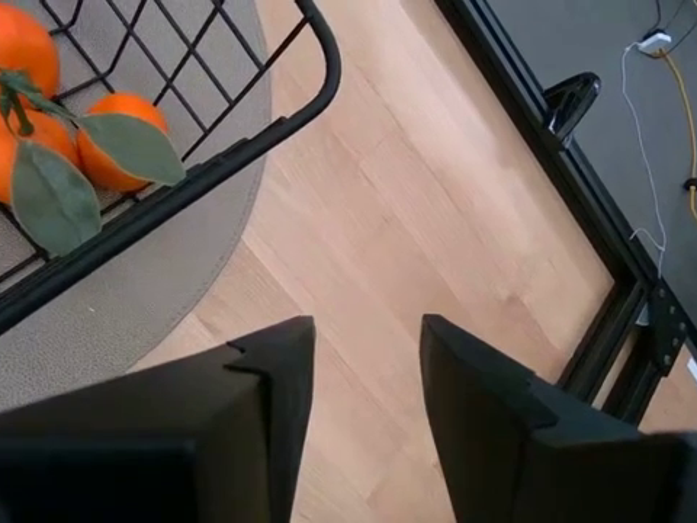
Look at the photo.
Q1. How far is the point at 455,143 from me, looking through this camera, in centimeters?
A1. 38 centimeters

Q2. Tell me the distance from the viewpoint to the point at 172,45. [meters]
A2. 0.27 meters

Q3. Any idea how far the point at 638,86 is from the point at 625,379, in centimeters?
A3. 197 centimeters

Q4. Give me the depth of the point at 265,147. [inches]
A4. 6 inches

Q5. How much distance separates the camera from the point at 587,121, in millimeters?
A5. 1775 millimeters

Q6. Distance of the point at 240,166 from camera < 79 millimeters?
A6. no

